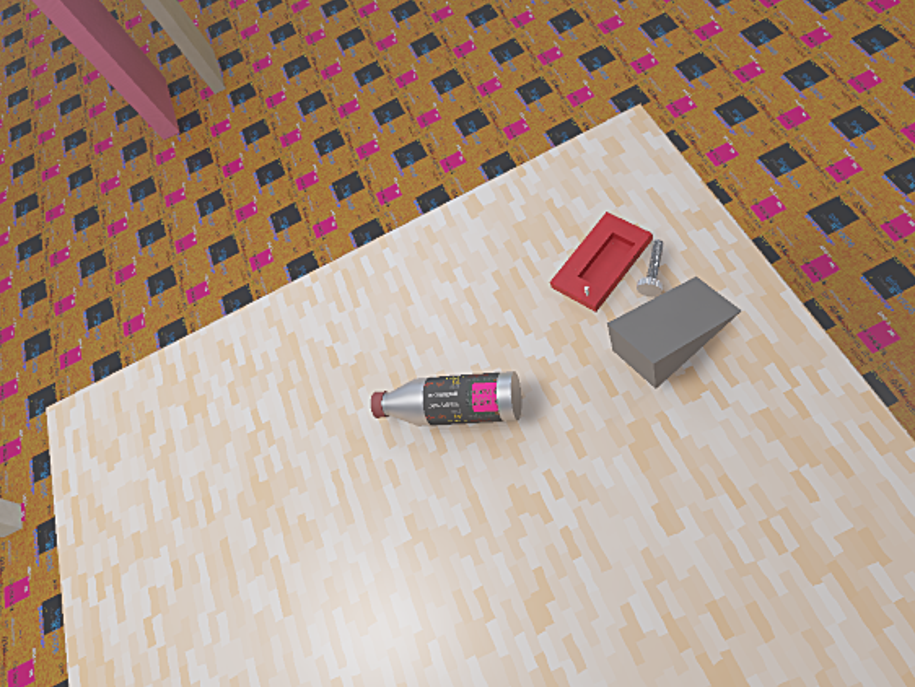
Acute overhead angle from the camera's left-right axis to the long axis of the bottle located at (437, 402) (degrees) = 4°
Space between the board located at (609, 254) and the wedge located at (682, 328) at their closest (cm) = 5.0 cm
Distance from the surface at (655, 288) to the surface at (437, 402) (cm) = 27.4 cm
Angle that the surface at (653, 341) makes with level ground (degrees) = 26°
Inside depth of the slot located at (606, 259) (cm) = 1.0 cm
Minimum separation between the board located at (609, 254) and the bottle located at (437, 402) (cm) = 11.9 cm
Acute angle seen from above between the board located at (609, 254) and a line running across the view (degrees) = 49°
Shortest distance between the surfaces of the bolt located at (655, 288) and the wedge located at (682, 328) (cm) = 0.8 cm
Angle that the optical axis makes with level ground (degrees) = 57°
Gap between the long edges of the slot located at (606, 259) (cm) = 3.3 cm
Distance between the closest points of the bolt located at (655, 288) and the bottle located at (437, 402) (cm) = 16.8 cm
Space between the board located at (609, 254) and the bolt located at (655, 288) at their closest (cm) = 0.9 cm
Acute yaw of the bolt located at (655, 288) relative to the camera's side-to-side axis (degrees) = 73°
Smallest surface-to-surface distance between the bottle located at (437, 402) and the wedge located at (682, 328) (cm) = 10.8 cm
